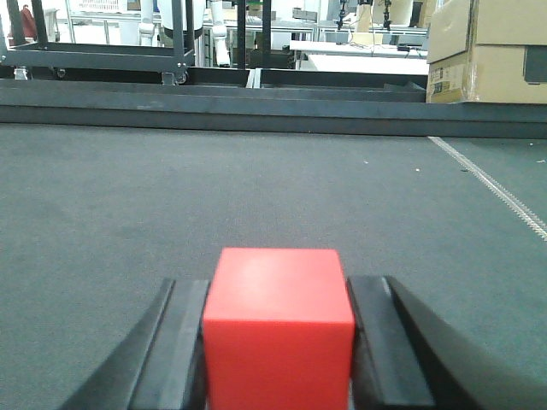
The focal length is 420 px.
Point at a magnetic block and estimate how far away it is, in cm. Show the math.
Pixel: (279, 324)
Endpoints: (203, 329), (354, 329)
Apparent span = 354 - 203 = 151 px
True span ≈ 3.1 cm
Distance = focal length × true span / apparent span = 420 × 3.1 / 151 = 8.6 cm
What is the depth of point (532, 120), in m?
0.944
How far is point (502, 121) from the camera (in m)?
0.950
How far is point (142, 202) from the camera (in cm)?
63.7
